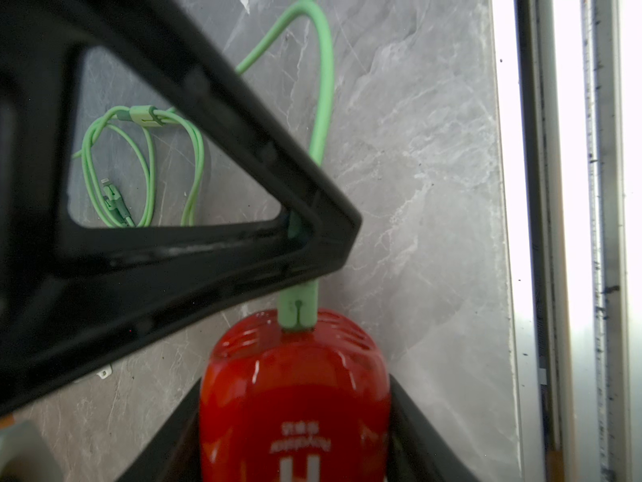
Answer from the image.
1. How far away from the viewer does the surface at (238, 443) sit? Report lengths in millimetres. Answer in a sentence.
I'd say 64 mm.
2. Give an estimate of the distance between the surface at (169, 129) and the surface at (238, 334). Report lengths in millimetres. Answer in a sentence.
They're about 187 mm apart.
3. Find the depth of the surface at (611, 427). Report lengths in millimetres. Tell me briefly.
136 mm from the camera.
4. From where the camera sits, does the surface at (515, 134) lie nearer than the surface at (169, 129)? Write 1 for yes and 0 for no.
1
5. the surface at (238, 334) further from lens than the surface at (446, 386)
Write 1 for yes and 0 for no.
0
6. Give me the depth of the surface at (372, 281). Report lengths in millimetres. Answer in a sentence.
The surface at (372, 281) sits about 161 mm away.
